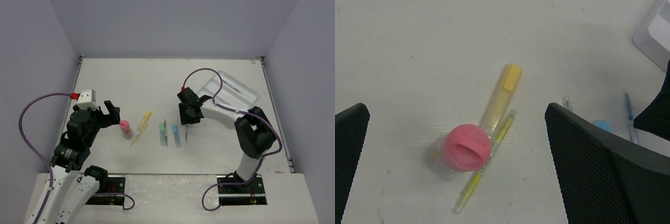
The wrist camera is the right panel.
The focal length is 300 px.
the yellow marker located at (x=501, y=93) distance along gripper axis (inches): 6.9
the yellow-green pen located at (x=470, y=187) distance along gripper axis (inches): 2.4
fingertips to the pink cylinder located at (x=466, y=147) (inches): 4.5
required lateral move for the yellow-green pen located at (x=470, y=187): right
left/right shift for the yellow marker located at (x=501, y=93) (inches; count left as positive): -2.1
